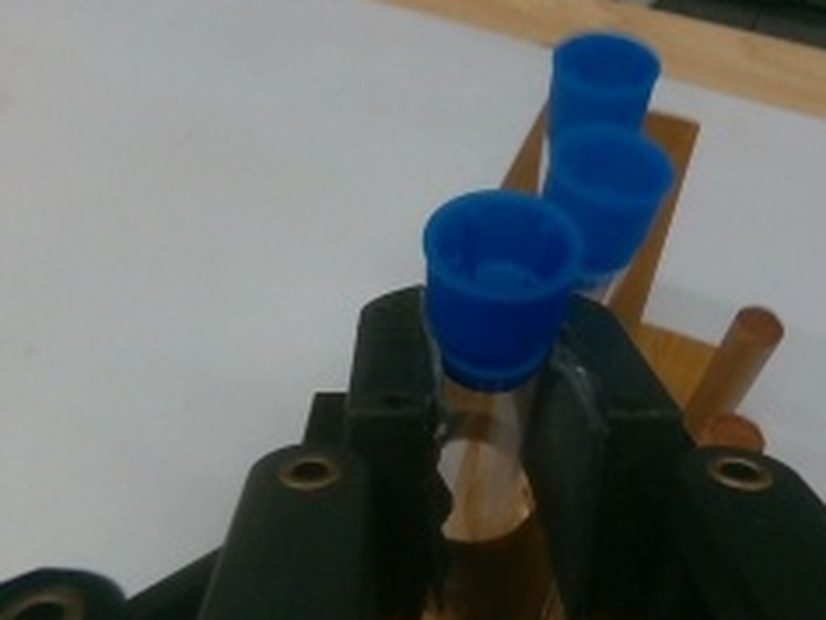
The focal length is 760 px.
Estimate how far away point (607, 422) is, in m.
0.075
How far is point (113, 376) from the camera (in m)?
0.229
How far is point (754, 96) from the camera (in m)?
0.358
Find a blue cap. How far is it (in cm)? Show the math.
Pixel: (610, 180)
Edge pixels: (588, 128), (634, 249)
Span in pixels = √((634 − 588)² + (249 − 128)²) = 129 px
Physical span ≈ 1.4 cm
Depth = focal length × physical span ÷ span in pixels = 760 × 1.4 ÷ 129 = 8.2 cm
